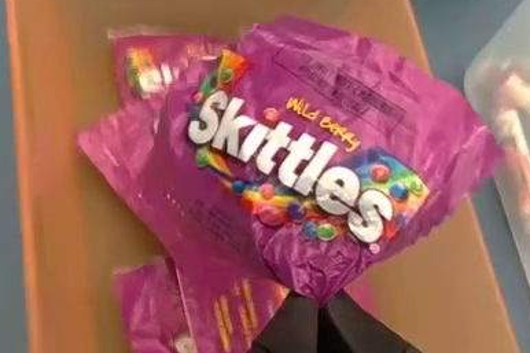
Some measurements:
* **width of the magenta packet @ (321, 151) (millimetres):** 64
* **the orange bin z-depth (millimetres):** 166
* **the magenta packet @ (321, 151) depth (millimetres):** 102
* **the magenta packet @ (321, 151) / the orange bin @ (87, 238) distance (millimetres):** 106
